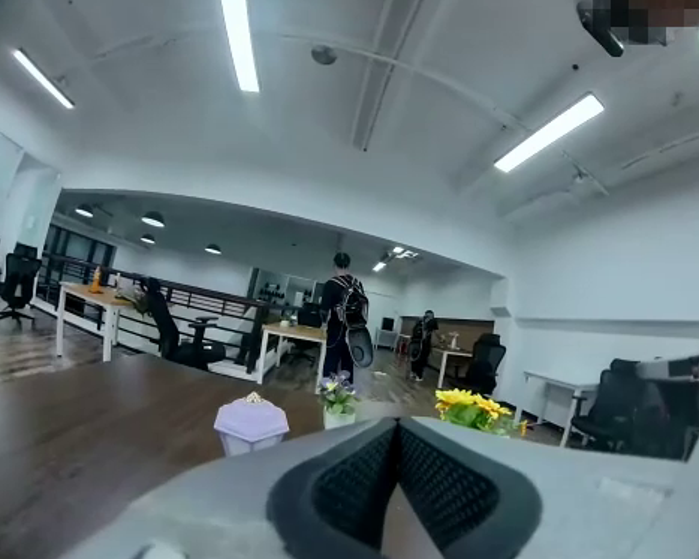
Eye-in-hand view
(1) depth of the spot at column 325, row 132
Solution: About 2974 mm.
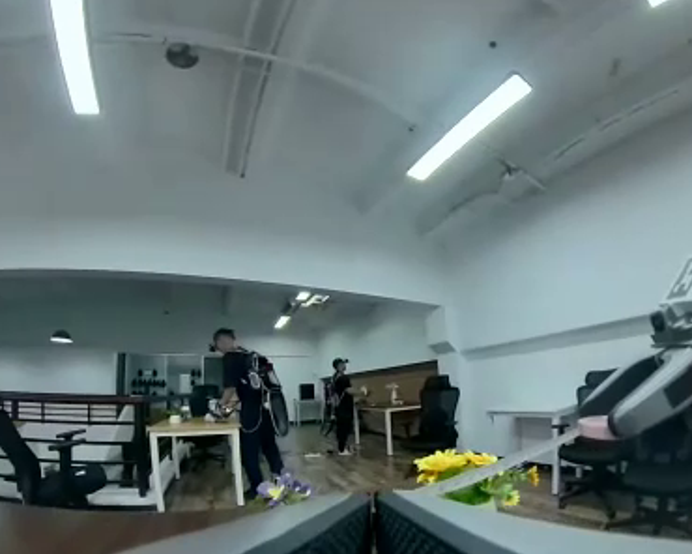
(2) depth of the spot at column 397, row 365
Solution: About 4525 mm.
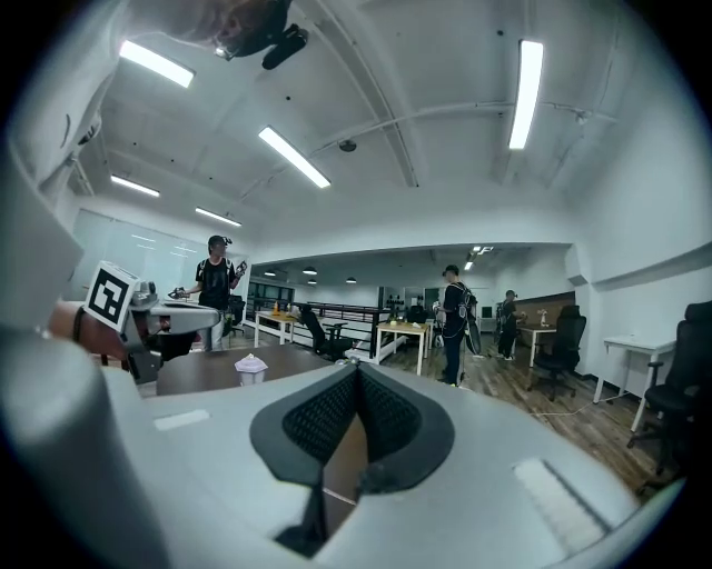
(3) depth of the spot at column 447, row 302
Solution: About 2073 mm.
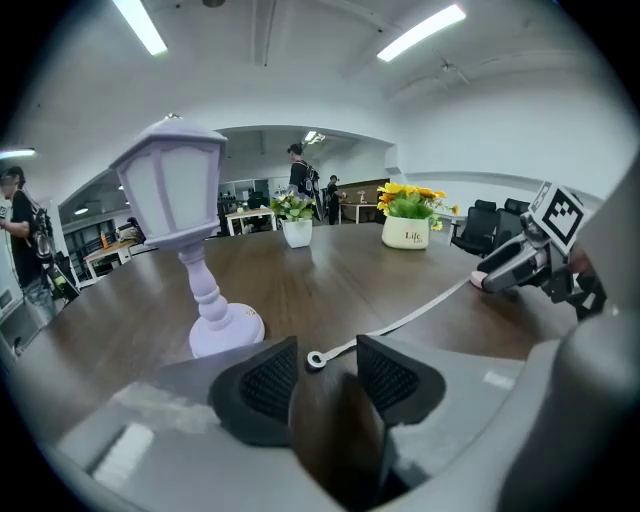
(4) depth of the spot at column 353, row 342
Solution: About 130 mm.
